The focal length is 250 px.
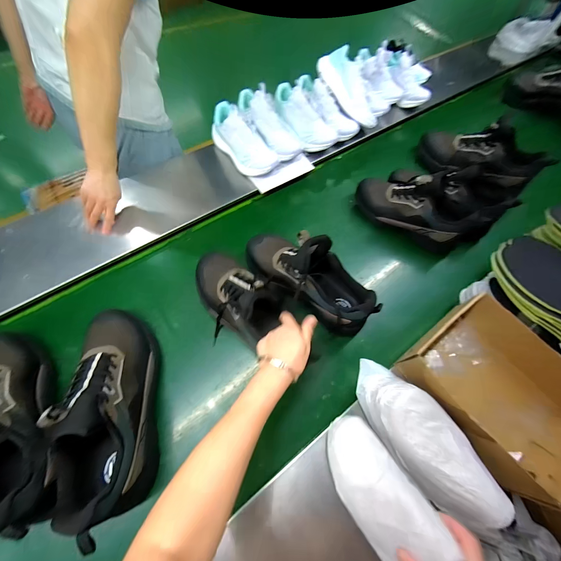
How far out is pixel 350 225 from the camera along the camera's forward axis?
0.715 meters

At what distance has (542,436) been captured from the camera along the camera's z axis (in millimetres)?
437

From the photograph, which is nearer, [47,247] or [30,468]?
[30,468]

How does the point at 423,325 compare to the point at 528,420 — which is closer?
the point at 528,420

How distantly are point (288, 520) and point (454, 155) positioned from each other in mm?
1026

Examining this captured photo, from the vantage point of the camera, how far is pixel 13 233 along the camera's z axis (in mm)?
590

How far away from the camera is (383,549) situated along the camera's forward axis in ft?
1.057

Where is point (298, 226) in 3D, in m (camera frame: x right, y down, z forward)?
(0.050, -0.149, 0.685)

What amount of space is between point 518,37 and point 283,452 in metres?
1.824

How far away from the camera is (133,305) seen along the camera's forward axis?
0.577 meters

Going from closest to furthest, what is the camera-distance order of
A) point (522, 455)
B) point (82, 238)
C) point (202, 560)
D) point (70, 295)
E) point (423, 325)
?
point (202, 560) → point (522, 455) → point (70, 295) → point (82, 238) → point (423, 325)

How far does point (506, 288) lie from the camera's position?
0.495m

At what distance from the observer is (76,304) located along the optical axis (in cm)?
54.5

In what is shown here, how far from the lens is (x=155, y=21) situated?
573 millimetres

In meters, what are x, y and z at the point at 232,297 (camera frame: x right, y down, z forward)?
(-0.089, 0.031, 0.463)

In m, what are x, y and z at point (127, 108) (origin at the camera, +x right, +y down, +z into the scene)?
(-0.379, -0.424, 0.610)

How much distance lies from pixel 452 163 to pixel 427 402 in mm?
718

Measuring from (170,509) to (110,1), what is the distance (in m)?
0.781

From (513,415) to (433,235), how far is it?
407mm

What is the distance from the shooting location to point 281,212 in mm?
684

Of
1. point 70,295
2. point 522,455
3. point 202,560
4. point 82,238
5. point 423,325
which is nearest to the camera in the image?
point 202,560

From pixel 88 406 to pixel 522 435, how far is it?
73.7 centimetres

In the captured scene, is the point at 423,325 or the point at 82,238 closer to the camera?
the point at 82,238
